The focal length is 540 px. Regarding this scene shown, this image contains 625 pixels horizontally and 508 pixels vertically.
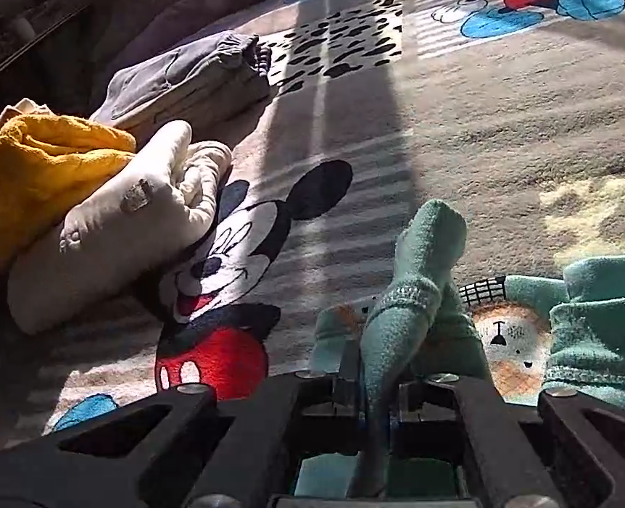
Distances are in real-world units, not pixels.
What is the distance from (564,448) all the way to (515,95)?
1.210 feet

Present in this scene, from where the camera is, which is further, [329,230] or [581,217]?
[329,230]

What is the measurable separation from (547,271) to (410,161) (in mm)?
150

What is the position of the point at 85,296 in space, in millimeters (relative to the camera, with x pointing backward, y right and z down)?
(-418, -187, 36)

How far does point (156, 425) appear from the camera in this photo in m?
0.080

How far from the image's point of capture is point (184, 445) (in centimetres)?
7.6

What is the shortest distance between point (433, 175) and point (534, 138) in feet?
0.246

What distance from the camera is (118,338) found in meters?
0.383

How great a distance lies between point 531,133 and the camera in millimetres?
342

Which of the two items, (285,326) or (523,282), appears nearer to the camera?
(523,282)

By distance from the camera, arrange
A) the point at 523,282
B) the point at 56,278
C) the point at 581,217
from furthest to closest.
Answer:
1. the point at 56,278
2. the point at 581,217
3. the point at 523,282

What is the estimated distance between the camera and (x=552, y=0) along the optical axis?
1.665 feet

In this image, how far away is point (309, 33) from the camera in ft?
2.540

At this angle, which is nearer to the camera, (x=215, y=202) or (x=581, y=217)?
(x=581, y=217)

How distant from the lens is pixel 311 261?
0.346 m

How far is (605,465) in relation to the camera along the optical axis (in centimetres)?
5.8

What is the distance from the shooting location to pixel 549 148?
0.323 metres

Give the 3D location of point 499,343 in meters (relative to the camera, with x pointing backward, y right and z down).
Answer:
(-0.227, 0.082, 0.041)

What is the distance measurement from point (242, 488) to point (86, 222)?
0.387 m

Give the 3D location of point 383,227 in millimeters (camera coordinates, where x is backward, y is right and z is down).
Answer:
(-339, 45, -16)

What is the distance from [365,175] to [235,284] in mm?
122

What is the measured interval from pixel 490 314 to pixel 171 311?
0.230m

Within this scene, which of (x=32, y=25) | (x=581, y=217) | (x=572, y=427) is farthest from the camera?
(x=32, y=25)
